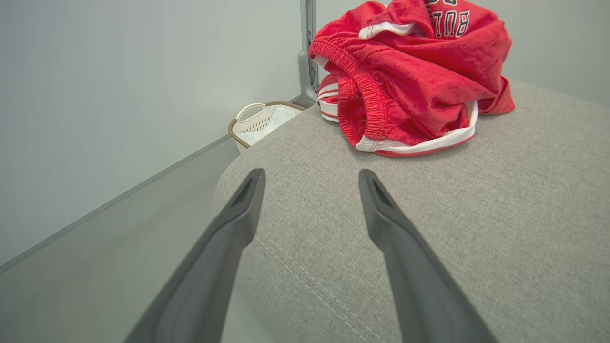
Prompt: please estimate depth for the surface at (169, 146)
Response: 0.644 meters

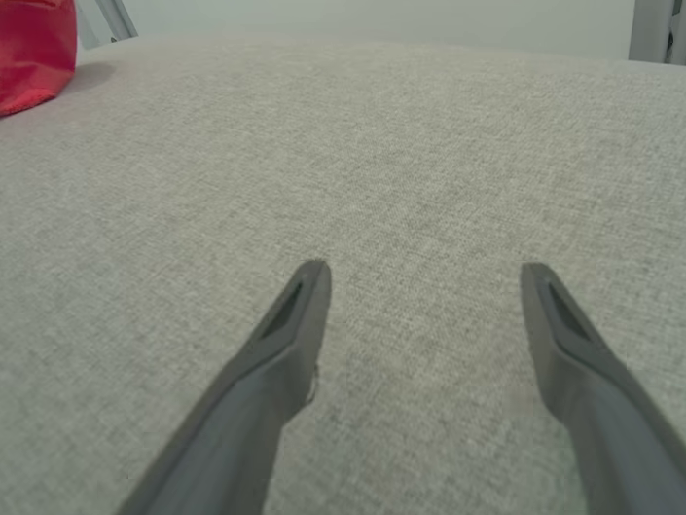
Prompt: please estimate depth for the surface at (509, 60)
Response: 0.241 meters

